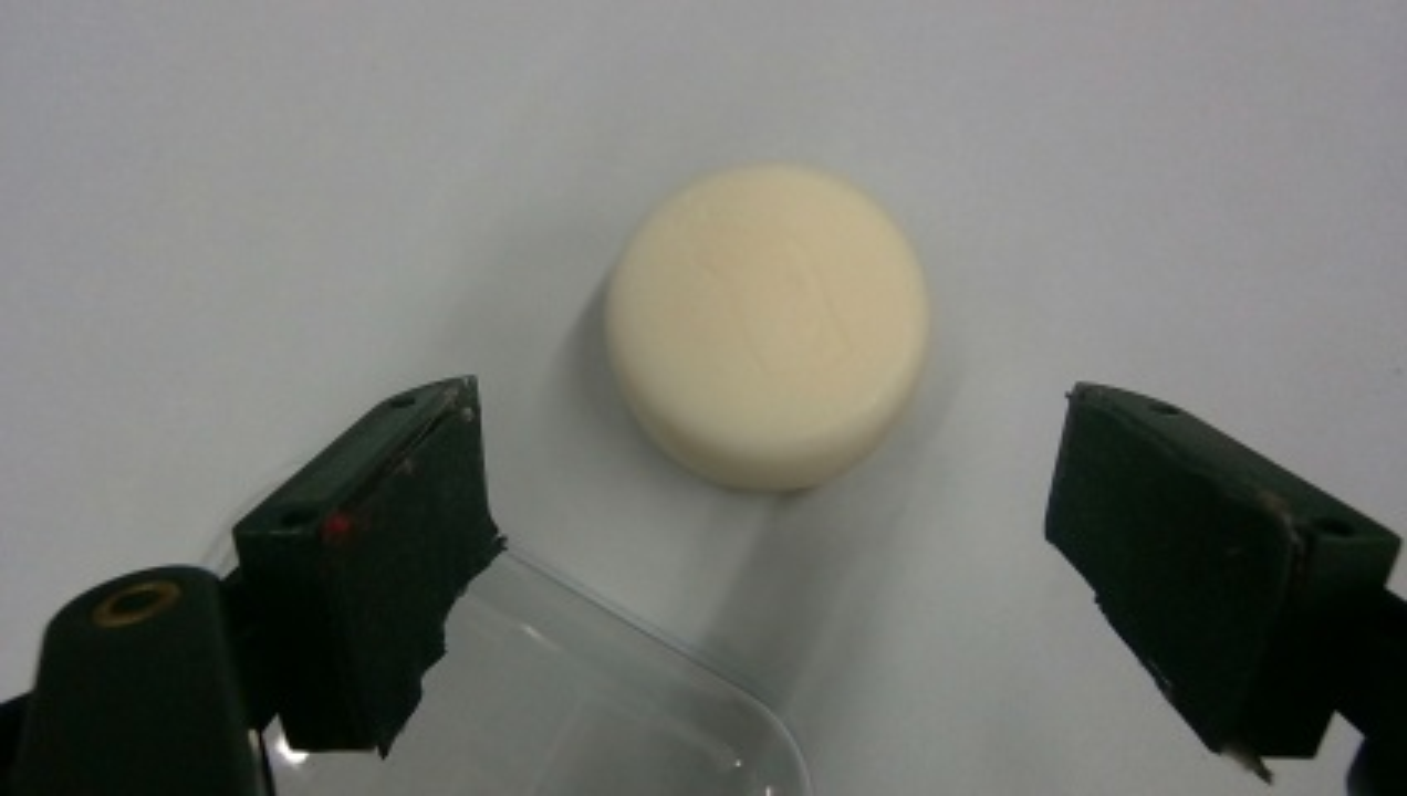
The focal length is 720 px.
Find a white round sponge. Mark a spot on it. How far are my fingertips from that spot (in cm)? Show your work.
Where the fingertips would meet: at (765, 446), depth ≈ 11.4 cm
White round sponge: at (768, 296), depth ≈ 13.8 cm
Ahead = object depth - fingertip depth = 13.8 - 11.4 = 2.4 cm
Right of the fingertips ≈ 0.3 cm
Down from the fingertips ≈ -2.7 cm
Total distance = √(ahead² + right² + down²) = √(2.4² + 0.3² + (-2.7)²) = 3.6 cm
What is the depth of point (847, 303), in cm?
13.8
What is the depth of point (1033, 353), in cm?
17.1
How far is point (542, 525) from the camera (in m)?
0.17
